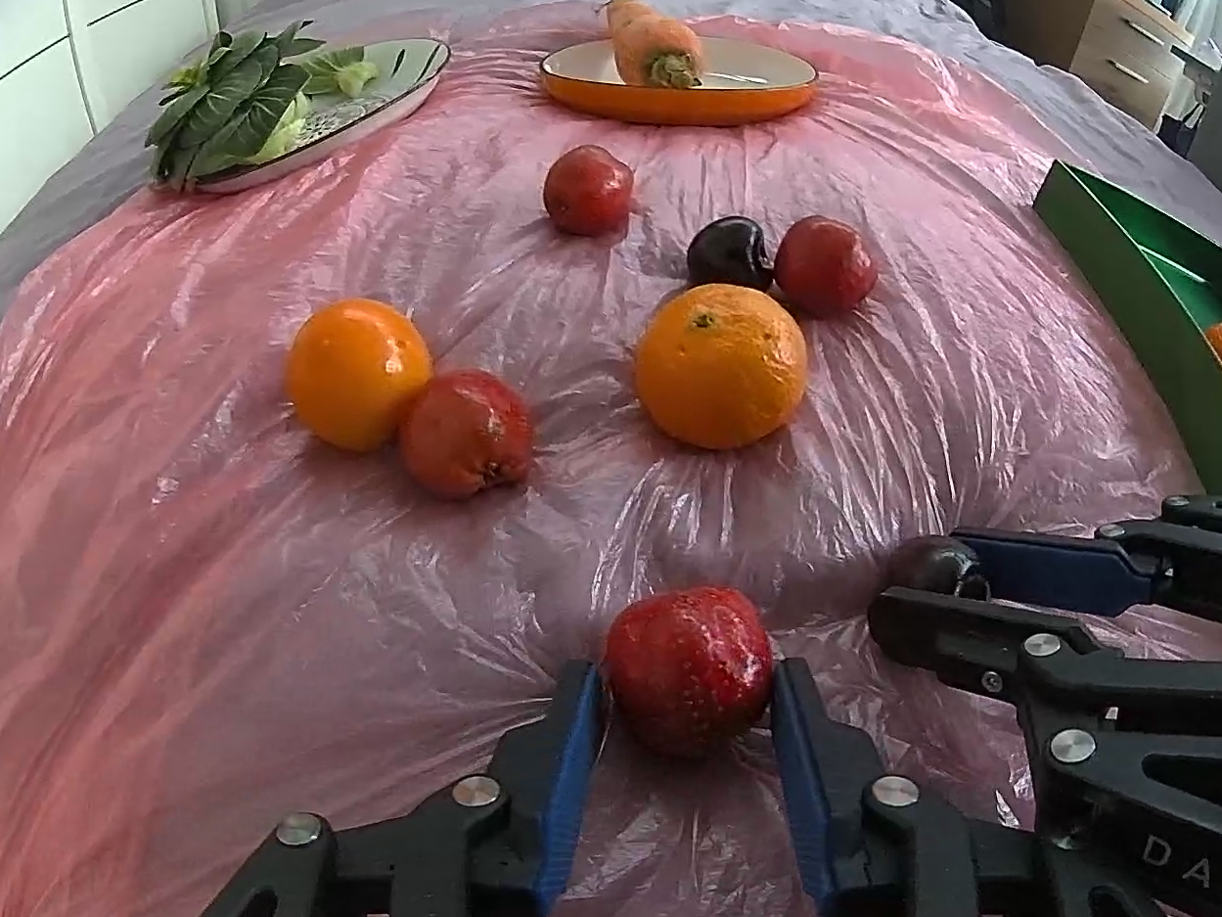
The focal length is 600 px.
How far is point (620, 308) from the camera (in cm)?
17.4
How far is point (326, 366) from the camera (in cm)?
12.8
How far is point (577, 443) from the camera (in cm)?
14.7
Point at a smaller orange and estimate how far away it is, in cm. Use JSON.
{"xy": [357, 370], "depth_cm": 13.0}
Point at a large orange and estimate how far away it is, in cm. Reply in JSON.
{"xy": [722, 365], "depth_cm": 13.8}
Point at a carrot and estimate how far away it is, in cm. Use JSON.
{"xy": [654, 42], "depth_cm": 24.8}
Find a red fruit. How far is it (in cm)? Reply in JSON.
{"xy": [690, 670], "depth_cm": 10.5}
